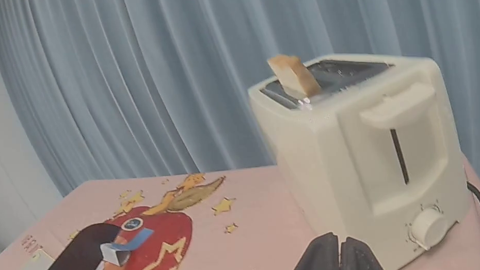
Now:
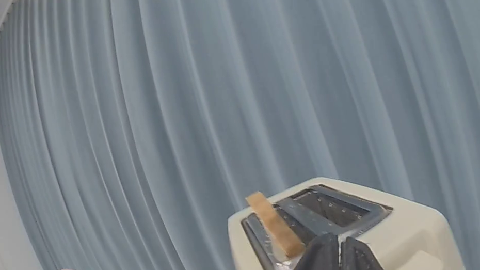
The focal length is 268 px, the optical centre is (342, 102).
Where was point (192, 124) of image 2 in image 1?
[197, 28]
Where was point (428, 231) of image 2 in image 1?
[423, 71]
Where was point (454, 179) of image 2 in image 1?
[451, 82]
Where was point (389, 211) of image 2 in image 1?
[390, 66]
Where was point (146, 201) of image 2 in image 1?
[157, 108]
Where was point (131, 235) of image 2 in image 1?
[145, 144]
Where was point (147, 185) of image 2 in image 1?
[157, 92]
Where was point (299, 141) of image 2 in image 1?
[304, 39]
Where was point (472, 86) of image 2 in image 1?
out of view
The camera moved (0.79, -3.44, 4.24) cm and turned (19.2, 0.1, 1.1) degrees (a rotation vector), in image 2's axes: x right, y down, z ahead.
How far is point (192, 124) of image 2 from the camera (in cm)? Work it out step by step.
In image 1: (197, 28)
Lens distortion: too large to triangulate
Depth by eye ≈ 96.1 cm
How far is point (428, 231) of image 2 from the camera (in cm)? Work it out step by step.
In image 1: (423, 71)
Lens distortion: too large to triangulate
Depth by eye ≈ 14.0 cm
